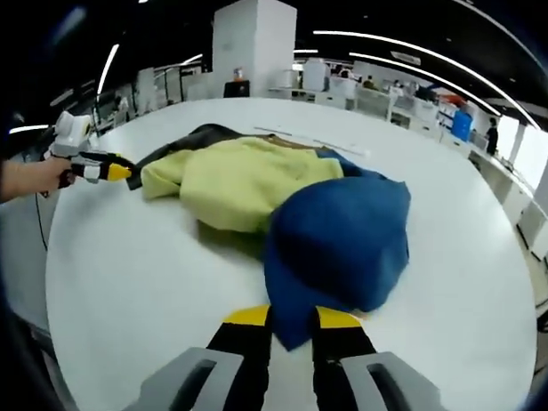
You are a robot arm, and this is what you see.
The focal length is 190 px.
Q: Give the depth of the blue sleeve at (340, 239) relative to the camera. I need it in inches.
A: 4.1 inches
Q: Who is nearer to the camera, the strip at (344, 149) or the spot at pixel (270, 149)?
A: The spot at pixel (270, 149)
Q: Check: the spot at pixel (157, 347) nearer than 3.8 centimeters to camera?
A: No
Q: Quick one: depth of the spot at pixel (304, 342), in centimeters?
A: 9.2 centimeters
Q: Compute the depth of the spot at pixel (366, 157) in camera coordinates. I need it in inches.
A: 12.4 inches
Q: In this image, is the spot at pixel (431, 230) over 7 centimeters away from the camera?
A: Yes
